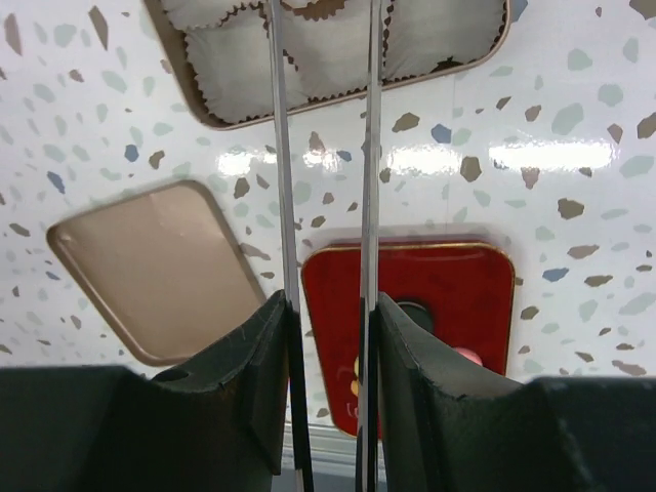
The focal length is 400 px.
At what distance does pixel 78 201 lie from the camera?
0.363m

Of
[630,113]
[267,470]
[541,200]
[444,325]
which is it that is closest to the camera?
[267,470]

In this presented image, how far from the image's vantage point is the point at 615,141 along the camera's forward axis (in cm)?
26.0

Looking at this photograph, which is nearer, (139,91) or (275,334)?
(275,334)

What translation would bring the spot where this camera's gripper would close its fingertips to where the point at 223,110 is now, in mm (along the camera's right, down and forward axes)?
(-70, -108, 105)

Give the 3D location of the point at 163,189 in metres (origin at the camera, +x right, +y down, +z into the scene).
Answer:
(-0.145, -0.053, 0.336)

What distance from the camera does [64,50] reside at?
0.965 ft

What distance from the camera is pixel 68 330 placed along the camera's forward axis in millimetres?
464

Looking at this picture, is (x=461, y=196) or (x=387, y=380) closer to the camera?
(x=387, y=380)

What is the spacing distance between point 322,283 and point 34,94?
0.277 metres

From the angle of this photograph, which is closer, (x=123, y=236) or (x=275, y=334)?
(x=275, y=334)

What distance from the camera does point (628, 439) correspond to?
30mm

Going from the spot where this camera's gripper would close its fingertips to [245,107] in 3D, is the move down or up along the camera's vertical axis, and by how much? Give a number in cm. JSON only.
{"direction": "up", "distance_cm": 11.4}

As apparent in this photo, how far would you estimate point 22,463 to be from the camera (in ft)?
0.096

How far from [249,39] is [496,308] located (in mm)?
271

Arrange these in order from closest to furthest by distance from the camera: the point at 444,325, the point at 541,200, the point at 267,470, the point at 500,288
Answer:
the point at 267,470 → the point at 541,200 → the point at 500,288 → the point at 444,325

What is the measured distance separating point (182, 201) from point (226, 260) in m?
0.064

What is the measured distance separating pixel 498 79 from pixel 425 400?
24.7cm

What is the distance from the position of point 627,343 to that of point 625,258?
0.087 m

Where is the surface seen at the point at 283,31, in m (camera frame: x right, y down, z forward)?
(-0.032, -0.132, 0.240)

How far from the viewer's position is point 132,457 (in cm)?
4.0

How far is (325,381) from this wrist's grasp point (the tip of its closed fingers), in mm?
275

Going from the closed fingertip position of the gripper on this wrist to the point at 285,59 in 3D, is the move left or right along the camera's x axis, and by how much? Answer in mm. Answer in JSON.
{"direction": "left", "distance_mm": 30}

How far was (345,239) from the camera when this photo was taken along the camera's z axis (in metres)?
0.334

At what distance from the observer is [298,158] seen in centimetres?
30.5

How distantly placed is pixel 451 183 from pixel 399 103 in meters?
0.069

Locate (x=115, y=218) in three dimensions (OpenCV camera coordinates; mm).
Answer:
(-201, -30, 365)
